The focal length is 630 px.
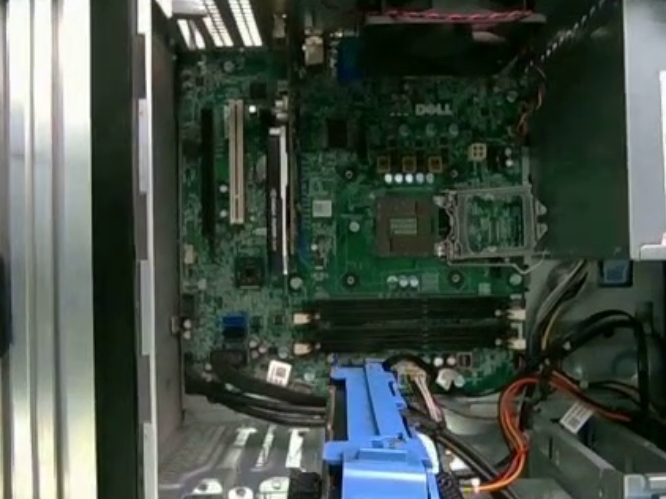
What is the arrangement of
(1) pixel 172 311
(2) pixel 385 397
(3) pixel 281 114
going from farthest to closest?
(1) pixel 172 311
(3) pixel 281 114
(2) pixel 385 397

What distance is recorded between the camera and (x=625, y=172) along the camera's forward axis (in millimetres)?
309

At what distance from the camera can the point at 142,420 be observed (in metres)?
0.29

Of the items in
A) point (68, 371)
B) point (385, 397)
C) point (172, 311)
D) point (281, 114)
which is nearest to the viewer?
point (385, 397)

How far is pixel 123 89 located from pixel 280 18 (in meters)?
0.13

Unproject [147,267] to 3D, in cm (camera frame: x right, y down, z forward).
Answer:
(-8.7, 0.9, 29.3)

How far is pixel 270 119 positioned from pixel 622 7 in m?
0.23

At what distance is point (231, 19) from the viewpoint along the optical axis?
0.39m

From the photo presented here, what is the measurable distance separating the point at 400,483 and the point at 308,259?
12.64 inches

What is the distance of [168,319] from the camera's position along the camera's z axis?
16.44 inches

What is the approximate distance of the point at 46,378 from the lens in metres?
0.46

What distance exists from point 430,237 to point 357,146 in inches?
3.28

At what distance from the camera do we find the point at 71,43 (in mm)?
462

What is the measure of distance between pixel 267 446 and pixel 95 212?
183mm

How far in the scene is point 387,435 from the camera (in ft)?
0.55

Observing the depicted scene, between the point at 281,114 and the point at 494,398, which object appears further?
the point at 494,398

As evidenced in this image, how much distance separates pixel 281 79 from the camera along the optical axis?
17.59 inches

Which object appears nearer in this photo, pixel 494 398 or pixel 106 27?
pixel 106 27

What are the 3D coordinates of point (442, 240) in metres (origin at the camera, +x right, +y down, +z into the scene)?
(0.078, -0.006, 0.444)

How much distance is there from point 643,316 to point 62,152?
17.50 inches

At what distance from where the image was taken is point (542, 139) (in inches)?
16.74

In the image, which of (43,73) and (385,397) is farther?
(43,73)

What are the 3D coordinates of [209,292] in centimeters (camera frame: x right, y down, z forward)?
(-8.8, 3.1, 44.3)
